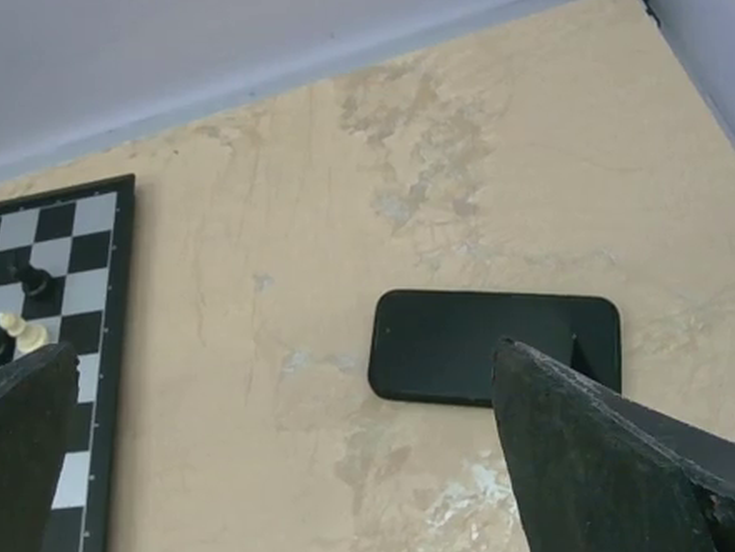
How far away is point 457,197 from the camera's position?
535 mm

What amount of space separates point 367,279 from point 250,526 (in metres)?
0.183

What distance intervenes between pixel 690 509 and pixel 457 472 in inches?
14.84

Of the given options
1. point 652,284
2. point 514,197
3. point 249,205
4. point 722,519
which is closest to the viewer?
point 722,519

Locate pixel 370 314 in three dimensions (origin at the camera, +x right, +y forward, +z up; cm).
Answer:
(0.1, 50.3, -2.6)

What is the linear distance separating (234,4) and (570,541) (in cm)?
54.4

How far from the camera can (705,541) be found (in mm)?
76

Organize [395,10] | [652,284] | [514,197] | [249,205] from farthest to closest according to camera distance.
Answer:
[395,10], [249,205], [514,197], [652,284]

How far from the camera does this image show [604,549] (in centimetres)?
9.9

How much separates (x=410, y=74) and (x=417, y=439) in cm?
30.4

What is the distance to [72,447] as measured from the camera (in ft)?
1.534

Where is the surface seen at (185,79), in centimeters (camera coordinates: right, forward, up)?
(-16.1, 62.2, 17.3)

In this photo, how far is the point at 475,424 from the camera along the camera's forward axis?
1.492ft

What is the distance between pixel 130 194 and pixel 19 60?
0.146 meters

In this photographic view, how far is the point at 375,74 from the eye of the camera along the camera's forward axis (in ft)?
1.998

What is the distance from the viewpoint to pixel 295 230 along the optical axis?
546 millimetres

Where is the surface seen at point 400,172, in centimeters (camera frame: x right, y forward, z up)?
(2.4, 55.5, 7.8)

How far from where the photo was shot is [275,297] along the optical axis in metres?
0.521

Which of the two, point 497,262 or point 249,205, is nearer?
point 497,262

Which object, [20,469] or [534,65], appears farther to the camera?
[534,65]

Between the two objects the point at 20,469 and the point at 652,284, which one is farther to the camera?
the point at 652,284

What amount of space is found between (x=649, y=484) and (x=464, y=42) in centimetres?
56.5

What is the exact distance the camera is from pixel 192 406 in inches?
19.32
